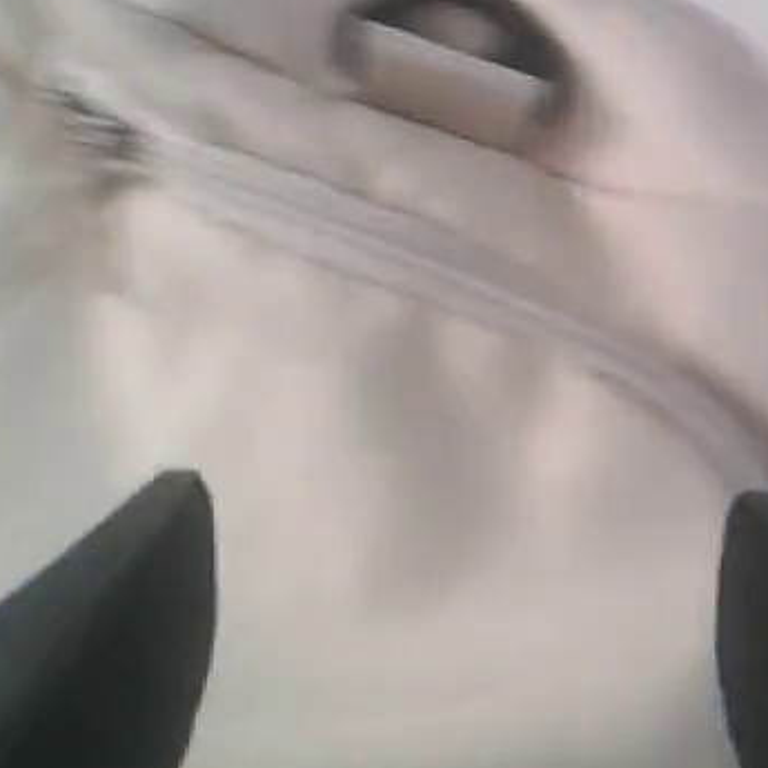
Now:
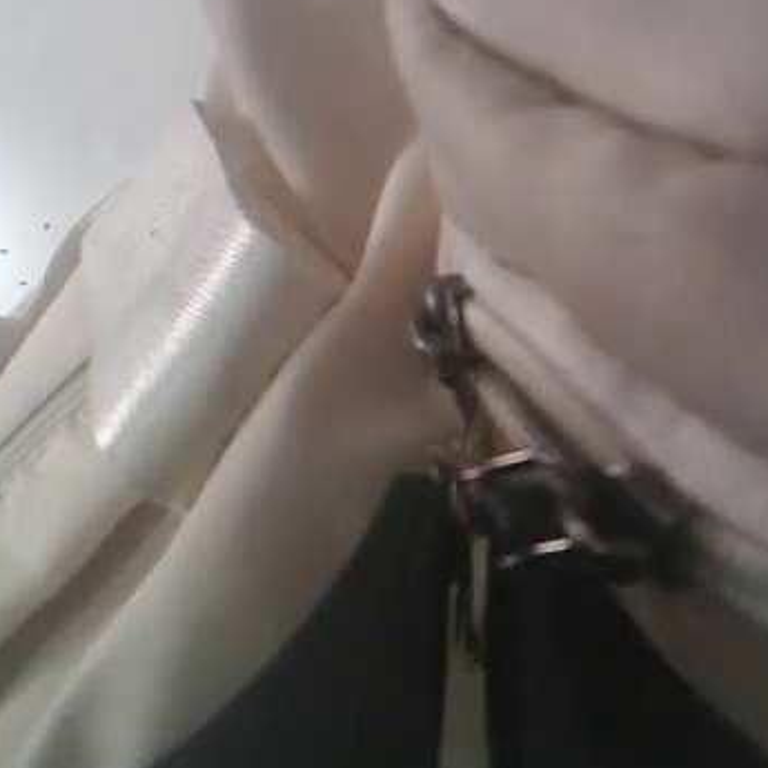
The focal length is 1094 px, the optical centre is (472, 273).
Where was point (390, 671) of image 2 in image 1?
on the gripper
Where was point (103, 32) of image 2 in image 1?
out of view
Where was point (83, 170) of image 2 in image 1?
out of view
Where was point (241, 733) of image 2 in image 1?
on the gripper
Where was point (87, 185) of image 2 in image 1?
out of view
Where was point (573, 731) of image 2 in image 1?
on the gripper
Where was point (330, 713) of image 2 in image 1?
on the gripper
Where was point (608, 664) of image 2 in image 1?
on the gripper
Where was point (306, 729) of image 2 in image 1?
on the gripper
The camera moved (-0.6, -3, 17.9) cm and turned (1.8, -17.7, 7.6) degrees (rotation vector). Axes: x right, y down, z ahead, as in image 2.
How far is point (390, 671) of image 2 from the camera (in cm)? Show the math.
Same point in image 1: it moves with the camera, so can't triangulate
Depth by eye ≈ 8.0 cm
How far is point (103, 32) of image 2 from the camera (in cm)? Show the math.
Same point in image 1: out of view, so can't triangulate
Depth by eye ≈ 36.3 cm
